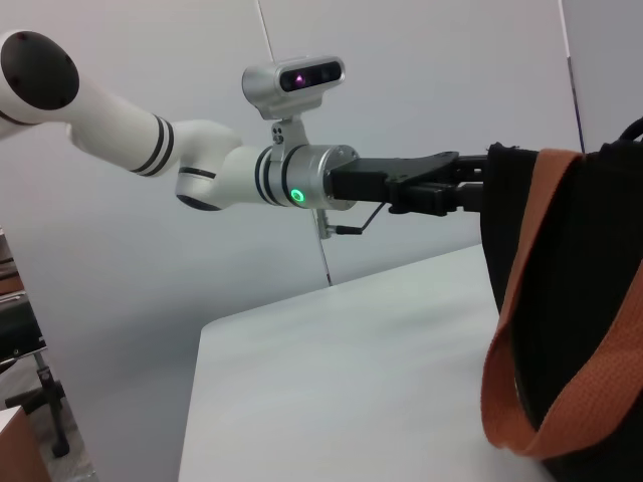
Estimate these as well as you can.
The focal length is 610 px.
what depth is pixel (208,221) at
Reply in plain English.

81.6 cm from the camera.

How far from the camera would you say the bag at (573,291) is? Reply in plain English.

About 30.3 cm from the camera.

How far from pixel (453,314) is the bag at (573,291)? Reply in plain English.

That's roughly 33.9 cm.

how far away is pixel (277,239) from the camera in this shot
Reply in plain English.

Roughly 83.7 cm from the viewpoint.

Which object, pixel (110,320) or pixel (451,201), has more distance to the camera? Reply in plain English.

Pixel (110,320) lies farther out.

